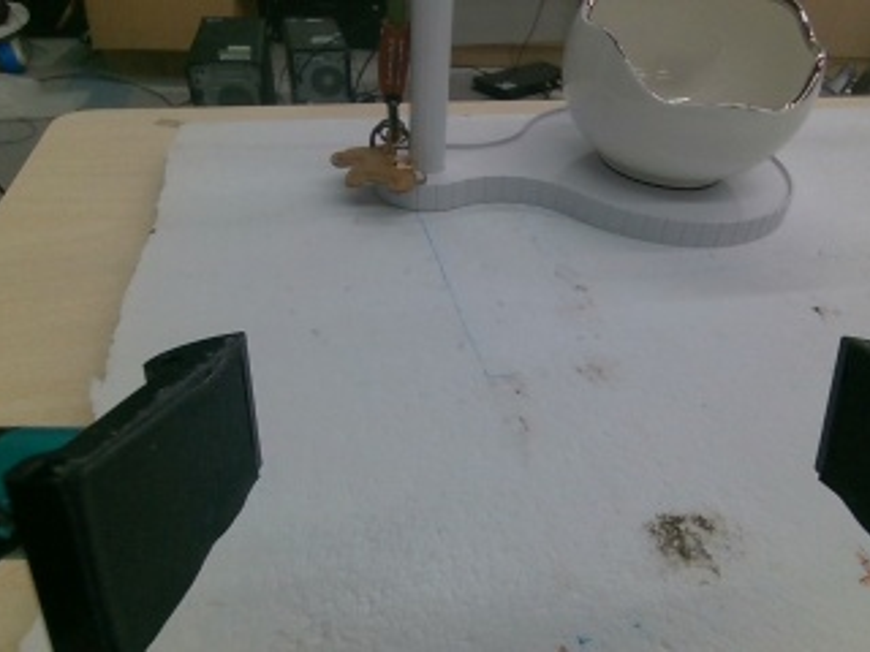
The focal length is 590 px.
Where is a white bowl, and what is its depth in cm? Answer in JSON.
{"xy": [691, 74], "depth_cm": 37.0}
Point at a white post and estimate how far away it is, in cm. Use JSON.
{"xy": [436, 93], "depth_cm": 30.1}
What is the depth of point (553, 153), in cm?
35.8
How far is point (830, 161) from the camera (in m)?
0.422
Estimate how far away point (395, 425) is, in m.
0.207
